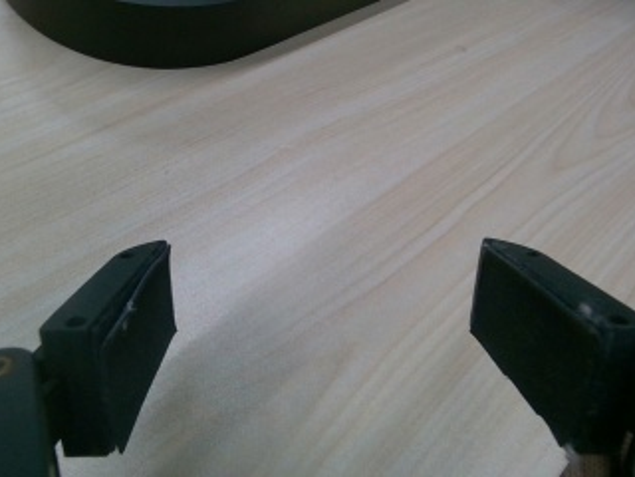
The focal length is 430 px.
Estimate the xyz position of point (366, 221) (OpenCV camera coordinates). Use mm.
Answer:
(18, -6, 167)

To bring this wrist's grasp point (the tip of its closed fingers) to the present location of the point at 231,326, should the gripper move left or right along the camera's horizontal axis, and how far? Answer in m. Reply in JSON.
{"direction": "left", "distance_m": 0.028}

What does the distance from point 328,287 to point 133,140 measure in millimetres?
93

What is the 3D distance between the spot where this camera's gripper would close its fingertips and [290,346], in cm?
3.9

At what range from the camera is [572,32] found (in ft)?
0.883

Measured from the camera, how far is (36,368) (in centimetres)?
6.0

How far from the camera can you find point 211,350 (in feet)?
0.430

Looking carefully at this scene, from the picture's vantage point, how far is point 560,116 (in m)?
0.227

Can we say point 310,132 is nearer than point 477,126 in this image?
Yes

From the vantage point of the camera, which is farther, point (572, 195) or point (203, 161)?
point (572, 195)

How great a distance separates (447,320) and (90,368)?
12.3cm

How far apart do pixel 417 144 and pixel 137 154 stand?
0.387 ft

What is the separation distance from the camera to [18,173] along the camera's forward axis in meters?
0.142

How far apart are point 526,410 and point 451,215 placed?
0.074 m

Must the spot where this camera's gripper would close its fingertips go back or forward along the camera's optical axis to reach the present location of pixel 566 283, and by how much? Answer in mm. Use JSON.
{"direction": "back", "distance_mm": 35}

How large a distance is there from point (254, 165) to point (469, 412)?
0.375ft

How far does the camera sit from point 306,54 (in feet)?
0.672

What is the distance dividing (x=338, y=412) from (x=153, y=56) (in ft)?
0.507

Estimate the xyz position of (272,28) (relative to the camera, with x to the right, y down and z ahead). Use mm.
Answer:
(-20, -95, 193)

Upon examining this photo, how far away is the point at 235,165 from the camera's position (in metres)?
0.165

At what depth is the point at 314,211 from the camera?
0.164m

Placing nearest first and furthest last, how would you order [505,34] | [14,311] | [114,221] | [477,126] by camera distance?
[14,311] < [114,221] < [477,126] < [505,34]

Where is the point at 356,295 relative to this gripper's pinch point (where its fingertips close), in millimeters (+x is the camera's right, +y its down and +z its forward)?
(13, 13, 39)

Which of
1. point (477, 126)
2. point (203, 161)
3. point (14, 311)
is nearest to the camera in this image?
point (14, 311)

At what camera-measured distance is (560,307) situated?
0.073m

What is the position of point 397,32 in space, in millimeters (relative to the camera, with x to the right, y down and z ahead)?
(42, -108, 230)
